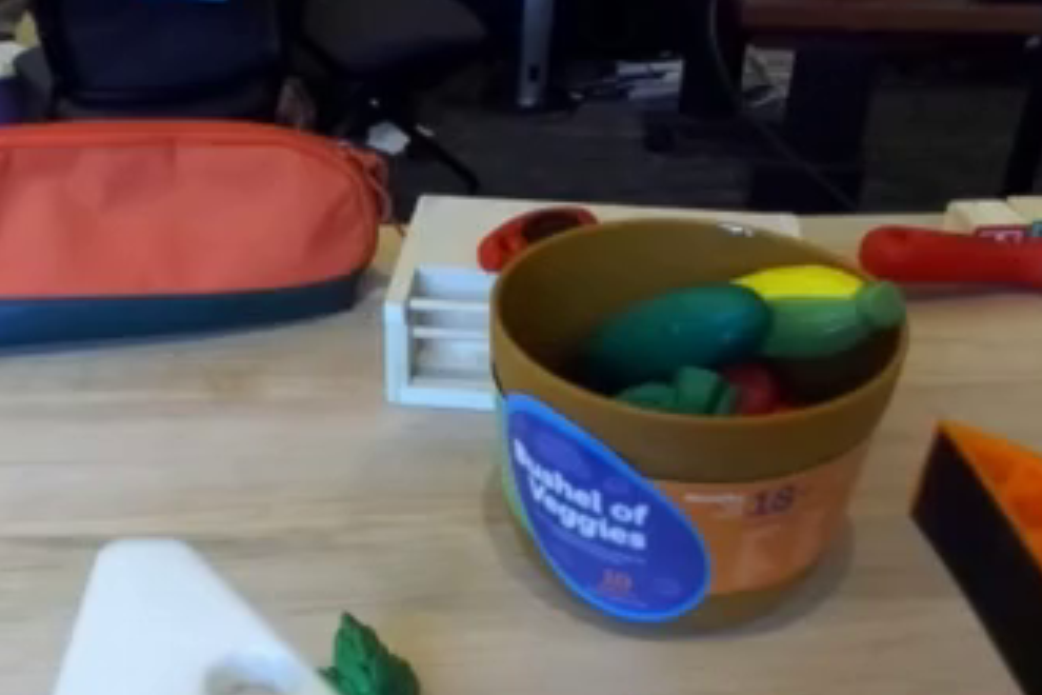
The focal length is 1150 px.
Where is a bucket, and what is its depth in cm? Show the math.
Pixel: (677, 507)
Endpoints: (503, 426), (873, 426)
Apparent span = 873 − 503 = 370 px
Real span ≈ 11.6 cm
Distance = focal length × real span / apparent span = 1150 × 11.6 / 370 = 36.1 cm
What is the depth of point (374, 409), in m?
0.52
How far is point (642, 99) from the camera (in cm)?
323.3
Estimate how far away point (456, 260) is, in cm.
52.9
